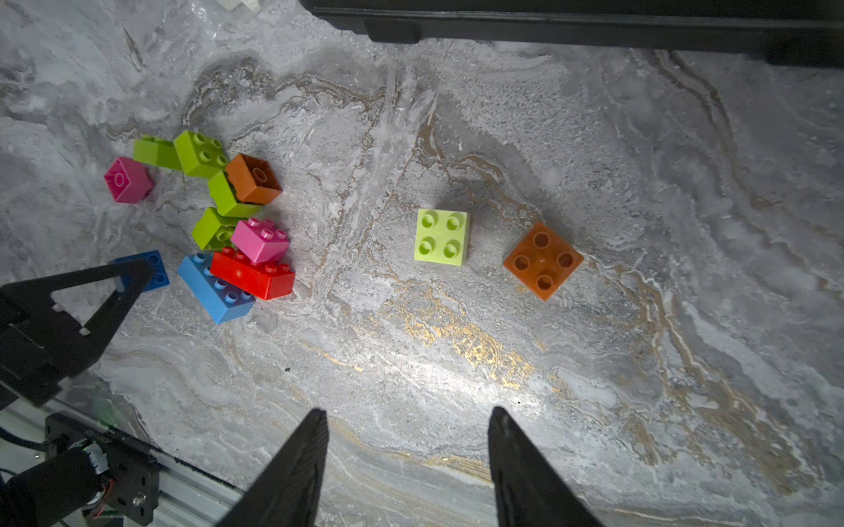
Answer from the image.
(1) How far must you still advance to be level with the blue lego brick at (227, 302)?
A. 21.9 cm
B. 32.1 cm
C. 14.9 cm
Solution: C.
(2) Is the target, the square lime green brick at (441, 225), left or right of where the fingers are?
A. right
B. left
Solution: A.
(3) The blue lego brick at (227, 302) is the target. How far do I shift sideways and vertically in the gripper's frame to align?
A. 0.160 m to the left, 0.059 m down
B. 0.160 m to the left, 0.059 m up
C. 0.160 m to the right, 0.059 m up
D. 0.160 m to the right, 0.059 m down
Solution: A.
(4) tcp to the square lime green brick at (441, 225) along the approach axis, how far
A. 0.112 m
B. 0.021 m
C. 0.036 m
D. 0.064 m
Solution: A.
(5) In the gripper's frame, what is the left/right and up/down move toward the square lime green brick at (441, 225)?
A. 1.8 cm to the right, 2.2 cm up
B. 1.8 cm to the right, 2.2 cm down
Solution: A.
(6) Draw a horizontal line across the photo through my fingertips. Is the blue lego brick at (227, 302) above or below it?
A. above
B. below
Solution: A.
